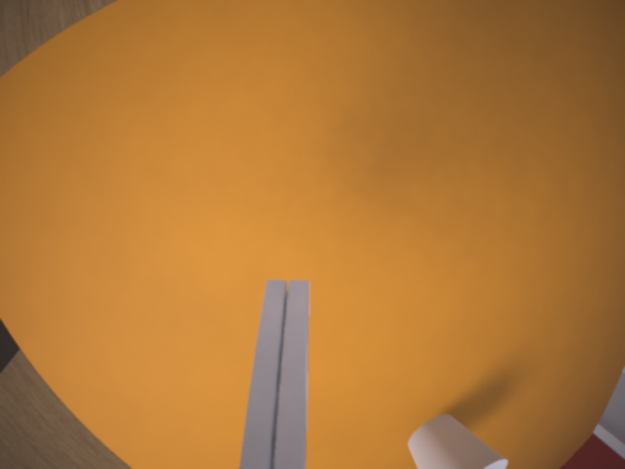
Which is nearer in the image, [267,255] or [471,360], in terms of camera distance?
[267,255]

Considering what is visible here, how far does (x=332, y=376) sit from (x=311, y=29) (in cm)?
23.0

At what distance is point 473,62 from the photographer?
181mm

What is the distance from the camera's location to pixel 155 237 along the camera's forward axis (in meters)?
0.159

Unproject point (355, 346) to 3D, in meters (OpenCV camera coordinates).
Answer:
(0.031, 0.080, 0.212)

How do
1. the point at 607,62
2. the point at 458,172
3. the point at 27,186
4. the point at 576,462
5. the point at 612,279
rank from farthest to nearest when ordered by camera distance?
1. the point at 576,462
2. the point at 612,279
3. the point at 607,62
4. the point at 458,172
5. the point at 27,186

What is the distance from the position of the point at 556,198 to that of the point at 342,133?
228 millimetres

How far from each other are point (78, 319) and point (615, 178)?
0.579m

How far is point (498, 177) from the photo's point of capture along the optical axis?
0.210 meters

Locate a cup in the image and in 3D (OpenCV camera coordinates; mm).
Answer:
[452, 447], at (128, 195, 221)

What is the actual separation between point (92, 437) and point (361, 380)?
162.7 cm

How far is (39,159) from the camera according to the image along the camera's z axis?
0.128 metres

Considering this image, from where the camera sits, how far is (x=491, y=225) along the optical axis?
21.9 centimetres

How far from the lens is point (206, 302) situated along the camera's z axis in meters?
0.176

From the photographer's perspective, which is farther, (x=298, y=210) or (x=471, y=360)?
(x=471, y=360)

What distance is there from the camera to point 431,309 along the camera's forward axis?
0.223 metres

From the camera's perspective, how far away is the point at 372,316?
8.24 inches

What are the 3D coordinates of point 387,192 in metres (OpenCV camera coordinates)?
(0.046, -0.026, 0.188)
